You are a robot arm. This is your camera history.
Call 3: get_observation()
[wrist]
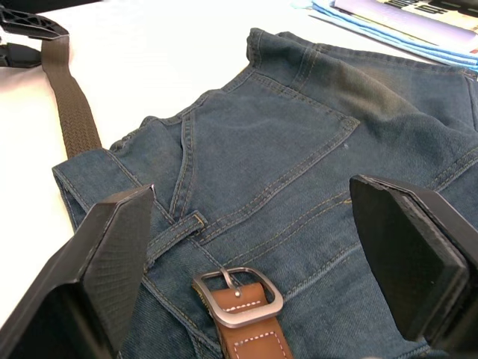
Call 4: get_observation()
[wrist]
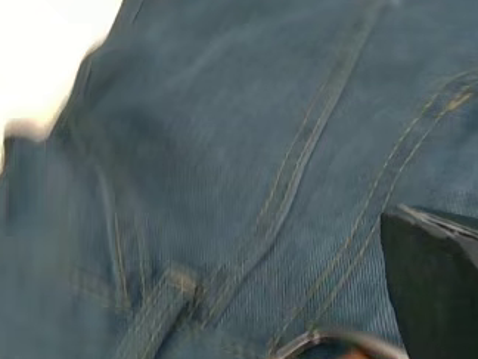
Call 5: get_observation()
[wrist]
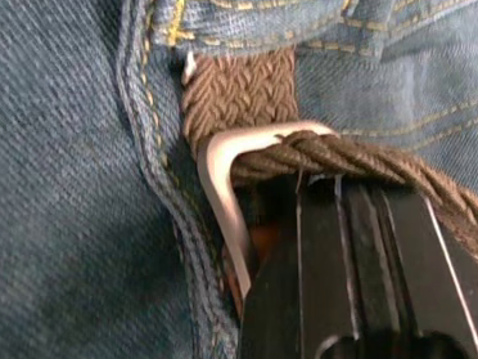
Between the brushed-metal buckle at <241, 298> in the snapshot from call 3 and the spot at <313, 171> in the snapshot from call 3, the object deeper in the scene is the spot at <313, 171> in the snapshot from call 3.
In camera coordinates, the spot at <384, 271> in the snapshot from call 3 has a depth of 3 inches.
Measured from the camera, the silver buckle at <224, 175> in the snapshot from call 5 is 3 inches away.
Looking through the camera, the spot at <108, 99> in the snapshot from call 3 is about 13 inches away.
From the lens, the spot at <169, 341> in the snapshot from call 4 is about 7 inches away.
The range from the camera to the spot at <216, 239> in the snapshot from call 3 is 8 inches.
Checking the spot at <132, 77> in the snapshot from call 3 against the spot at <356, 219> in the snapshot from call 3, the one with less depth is the spot at <356, 219> in the snapshot from call 3.
